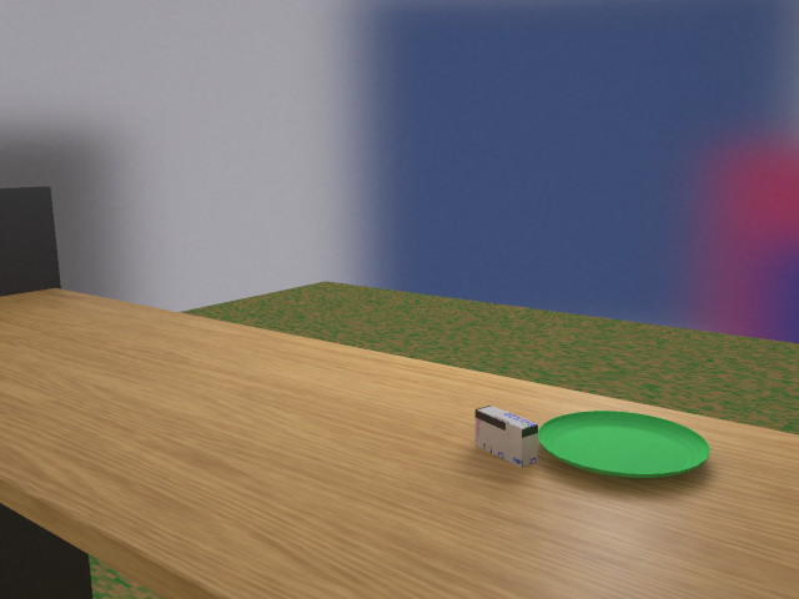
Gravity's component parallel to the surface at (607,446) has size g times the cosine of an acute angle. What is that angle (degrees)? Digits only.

90

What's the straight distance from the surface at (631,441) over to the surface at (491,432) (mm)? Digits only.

146

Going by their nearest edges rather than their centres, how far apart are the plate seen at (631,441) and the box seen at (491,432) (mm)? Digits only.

8

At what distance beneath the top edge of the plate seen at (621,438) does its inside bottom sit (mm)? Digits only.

11

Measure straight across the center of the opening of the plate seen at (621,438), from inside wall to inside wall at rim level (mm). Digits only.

159

